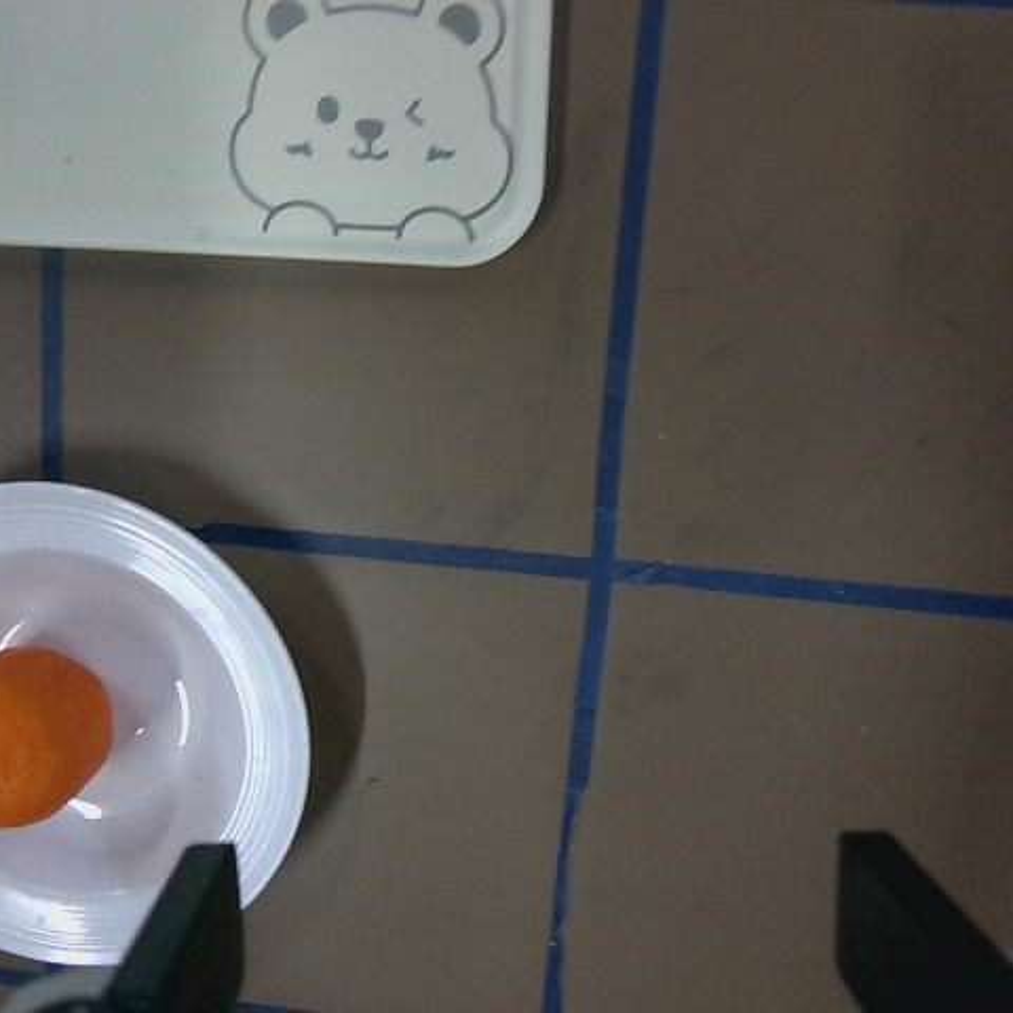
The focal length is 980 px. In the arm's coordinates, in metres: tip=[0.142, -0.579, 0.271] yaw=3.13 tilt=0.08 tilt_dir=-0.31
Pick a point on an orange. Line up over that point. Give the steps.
Orange: at (17, 733)
Where the gripper would land: (539, 584)
Offset right in the picture ≈ -0.209 m
Offset up in the picture ≈ -0.048 m
Picture right, in the arm's axes = (cos(yaw), sin(yaw)) = (cos(3.13), sin(3.13)) = (-1.000, 0.012)
Picture up, in the arm's axes = (-sin(yaw), cos(yaw)) = (-0.012, -1.000)
Move = offset right × picture right + offset up × picture up = -0.209 × (-1.000, 0.012) + (-0.048) × (-0.012, -1.000) = (0.210, 0.045) m
Goal = tip + move = (0.142, -0.579) + (0.210, 0.045) = (0.352, -0.534) m
Distance to move = √(0.210² + 0.045²) = 0.215 m
Lined up before the move (within 0.02 m)? 0.215 ≥ 0.02, so no
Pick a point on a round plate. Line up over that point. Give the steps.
Round plate: at (72, 570)
Where the gripper would land: (539, 584)
Offset right in the picture ≈ -0.202 m
Offset up in the picture ≈ 0.012 m
Picture right, in the arm's axes = (cos(yaw), sin(yaw)) = (cos(3.13), sin(3.13)) = (-1.000, 0.012)
Picture up, in the arm's axes = (-sin(yaw), cos(yaw)) = (-0.012, -1.000)
Move = offset right × picture right + offset up × picture up = -0.202 × (-1.000, 0.012) + 0.012 × (-0.012, -1.000) = (0.202, -0.014) m
Goal = tip + move = (0.142, -0.579) + (0.202, -0.014) = (0.344, -0.593) m
Distance to move = √(0.202² + (-0.014)²) = 0.202 m
Lined up before the move (within 0.02 m)? 0.202 ≥ 0.02, so no
